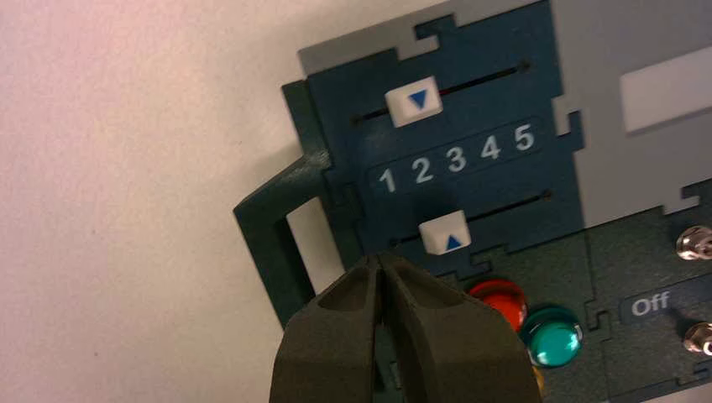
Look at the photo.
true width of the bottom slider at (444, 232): 0.019 meters
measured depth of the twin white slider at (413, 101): 0.130 meters
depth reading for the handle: 0.155 meters
